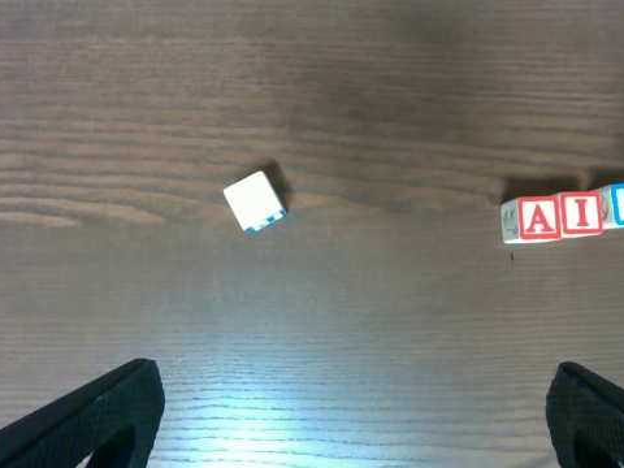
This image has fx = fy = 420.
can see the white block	1
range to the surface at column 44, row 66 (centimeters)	33.3
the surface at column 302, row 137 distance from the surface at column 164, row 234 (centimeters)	12.3
